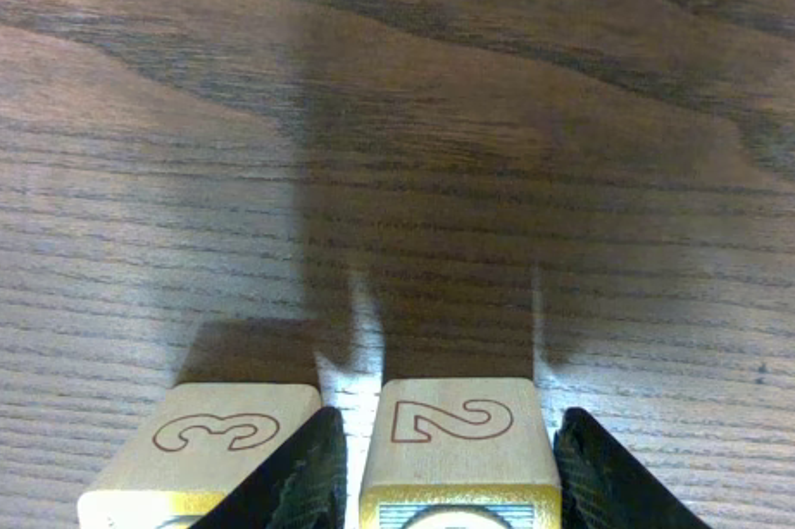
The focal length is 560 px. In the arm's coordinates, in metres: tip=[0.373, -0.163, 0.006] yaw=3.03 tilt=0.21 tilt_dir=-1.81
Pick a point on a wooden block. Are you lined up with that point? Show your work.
Wooden block: at (463, 481)
Spot straight below the gripper: (439, 441)
Gap right in the image ≈ 0.003 m
Gap up in the image ≈ 0.007 m, after correcting for the viewing angle (in raw pixels, the point is below the landing spot)
Image right, in the arm's axes = (cos(yaw), sin(yaw)) = (cos(3.03), sin(3.03)) = (-0.994, 0.111)
Image up, in the arm's axes = (-sin(yaw), cos(yaw)) = (-0.111, -0.994)
Move = gap right * image right + gap up * image up = 0.003 * (-0.994, 0.111) + 0.007 * (-0.111, -0.994) = (-0.004, -0.007) m
New position = tip + move = (0.373, -0.163) + (-0.004, -0.007) = (0.369, -0.170) m
Distance to move = sqrt((-0.004)^2 + (-0.007)^2) = 0.008 m
Lined up (within 0.02 m)? 0.008 < 0.02, so yes
